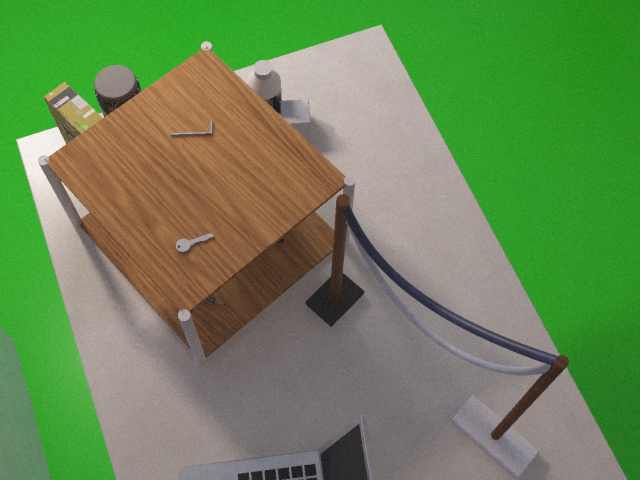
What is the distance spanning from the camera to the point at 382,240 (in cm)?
139.0

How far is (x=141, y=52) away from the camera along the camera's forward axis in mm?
2561

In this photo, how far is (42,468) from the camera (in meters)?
1.978

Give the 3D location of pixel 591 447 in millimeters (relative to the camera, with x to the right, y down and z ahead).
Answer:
(396, 303, 1253)

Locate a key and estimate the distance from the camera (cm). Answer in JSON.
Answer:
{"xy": [189, 243], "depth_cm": 115.5}

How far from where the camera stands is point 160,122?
1.240 metres

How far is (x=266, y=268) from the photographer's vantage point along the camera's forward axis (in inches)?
53.45

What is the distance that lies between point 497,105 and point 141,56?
106.1 cm

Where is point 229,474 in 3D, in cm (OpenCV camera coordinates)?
(-12.8, 33.2, 121.7)

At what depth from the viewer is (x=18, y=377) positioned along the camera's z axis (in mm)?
2066

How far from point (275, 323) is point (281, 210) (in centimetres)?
22.4

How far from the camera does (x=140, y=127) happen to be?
1.236m

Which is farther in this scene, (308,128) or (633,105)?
(633,105)

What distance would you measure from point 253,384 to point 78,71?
5.112 feet

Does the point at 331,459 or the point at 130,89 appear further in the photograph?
the point at 130,89

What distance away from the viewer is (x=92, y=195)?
118.8 centimetres

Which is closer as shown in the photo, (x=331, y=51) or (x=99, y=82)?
(x=99, y=82)

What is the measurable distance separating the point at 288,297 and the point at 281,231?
20.5cm
